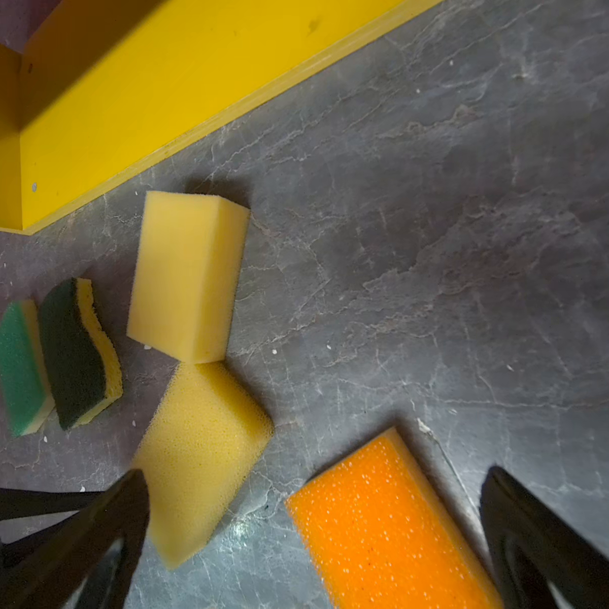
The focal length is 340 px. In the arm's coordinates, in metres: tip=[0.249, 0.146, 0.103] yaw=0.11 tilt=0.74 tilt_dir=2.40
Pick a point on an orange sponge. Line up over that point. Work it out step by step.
Orange sponge: pixel (382, 527)
Spot straight below the gripper: (406, 417)
Error right in the image ≈ -0.007 m
Error up in the image ≈ -0.044 m
Image right, in the arm's axes = (cos(yaw), sin(yaw)) = (cos(0.11), sin(0.11)) = (0.994, 0.110)
Image up, in the arm's axes = (-sin(yaw), cos(yaw)) = (-0.110, 0.994)
Move = error right × image right + error up × image up = -0.007 × (0.994, 0.110) + (-0.044) × (-0.110, 0.994) = (-0.002, -0.045) m
Target = tip + move = (0.249, 0.146) + (-0.002, -0.045) = (0.247, 0.101) m
Length of the move = √((-0.002)² + (-0.045)²) = 0.045 m
Lined up before the move (within 0.02 m)? 0.045 ≥ 0.02, so no
